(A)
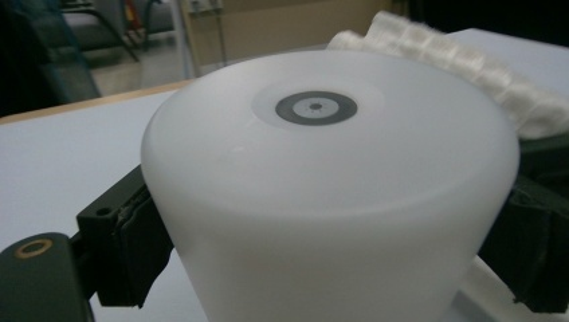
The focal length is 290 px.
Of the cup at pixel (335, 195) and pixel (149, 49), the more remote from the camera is pixel (149, 49).
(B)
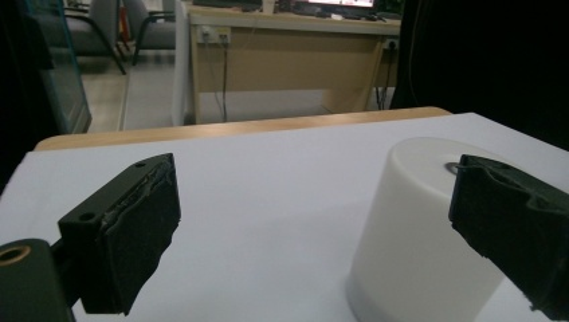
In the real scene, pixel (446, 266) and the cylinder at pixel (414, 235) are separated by 2.2cm, point to point.
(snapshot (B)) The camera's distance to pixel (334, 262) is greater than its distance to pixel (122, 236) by 18.2cm.
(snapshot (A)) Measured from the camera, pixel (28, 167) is 27.5cm away.
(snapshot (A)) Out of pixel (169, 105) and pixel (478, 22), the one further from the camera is pixel (478, 22).
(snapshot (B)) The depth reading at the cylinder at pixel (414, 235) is 16.0cm.
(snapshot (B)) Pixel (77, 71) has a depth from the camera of 159.8cm.
